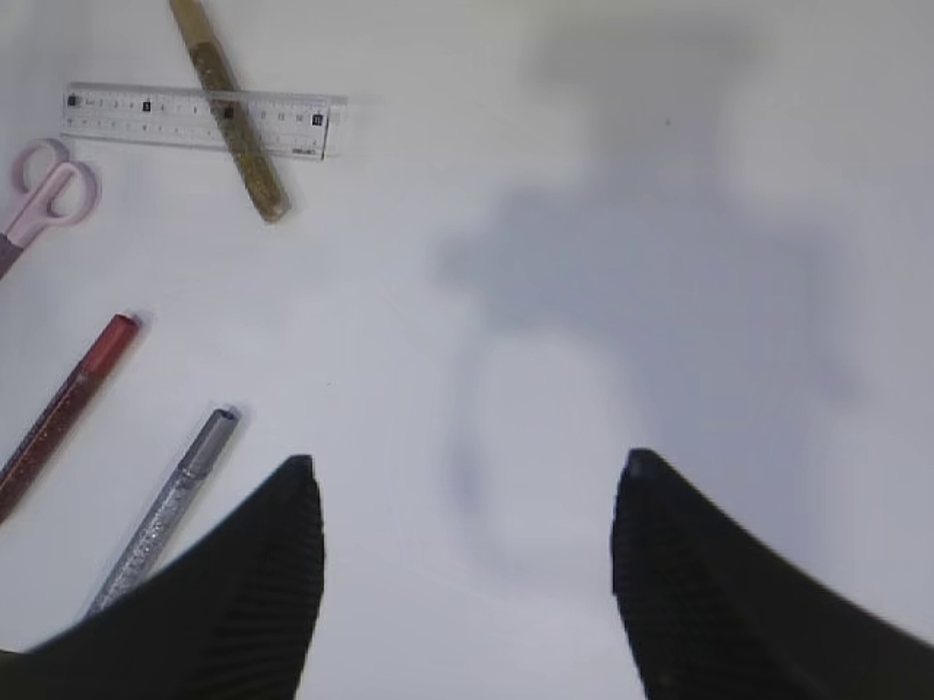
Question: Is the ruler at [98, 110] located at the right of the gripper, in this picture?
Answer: Nope.

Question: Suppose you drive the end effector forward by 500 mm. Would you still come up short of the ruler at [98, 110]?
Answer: Nope.

